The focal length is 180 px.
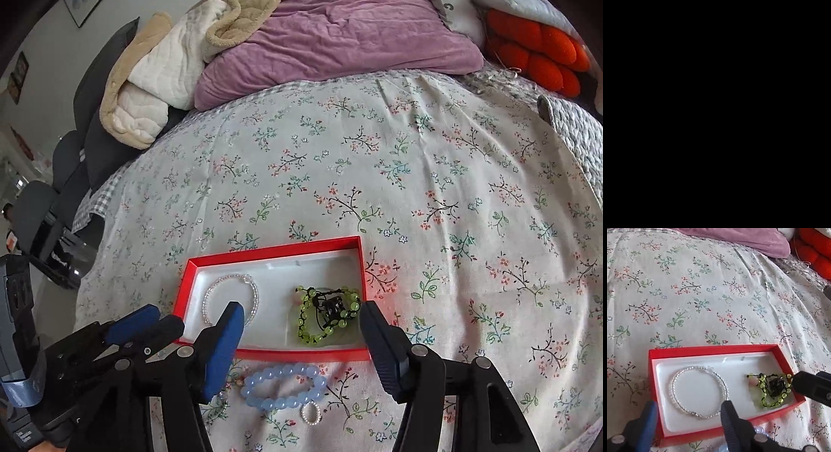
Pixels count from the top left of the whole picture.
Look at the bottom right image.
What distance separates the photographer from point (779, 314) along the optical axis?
0.40 meters

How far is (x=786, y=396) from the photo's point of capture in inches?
8.00

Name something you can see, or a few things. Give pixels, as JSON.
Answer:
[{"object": "clear beaded bracelet", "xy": [700, 391]}]

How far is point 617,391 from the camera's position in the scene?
17.9cm

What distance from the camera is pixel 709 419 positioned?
0.548ft

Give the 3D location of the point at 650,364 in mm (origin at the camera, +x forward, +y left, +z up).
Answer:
(167, 68, -23)

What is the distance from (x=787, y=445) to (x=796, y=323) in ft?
0.92

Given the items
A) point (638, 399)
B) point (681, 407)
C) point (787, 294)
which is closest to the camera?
point (681, 407)

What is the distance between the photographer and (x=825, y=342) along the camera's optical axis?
41.6cm

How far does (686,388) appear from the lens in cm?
18.1

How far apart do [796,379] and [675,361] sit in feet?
0.42

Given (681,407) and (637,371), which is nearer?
(681,407)

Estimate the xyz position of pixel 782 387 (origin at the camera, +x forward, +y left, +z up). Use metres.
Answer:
(0.211, -0.083, -0.058)

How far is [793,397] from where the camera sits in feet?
0.71

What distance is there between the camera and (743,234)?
58.3 cm

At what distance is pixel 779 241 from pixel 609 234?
639 mm

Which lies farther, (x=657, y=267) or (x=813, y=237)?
(x=813, y=237)

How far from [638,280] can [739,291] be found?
22.0 centimetres
